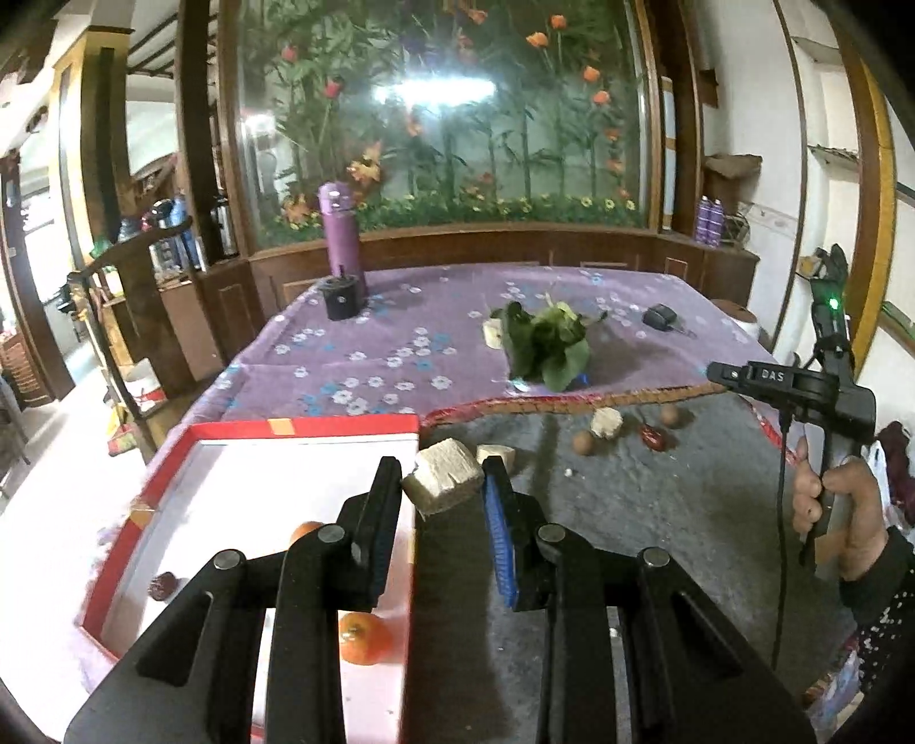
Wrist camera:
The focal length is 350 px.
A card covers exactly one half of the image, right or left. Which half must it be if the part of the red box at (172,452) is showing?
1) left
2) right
2
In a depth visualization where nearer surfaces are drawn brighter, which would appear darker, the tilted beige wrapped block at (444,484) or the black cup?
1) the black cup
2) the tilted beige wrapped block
1
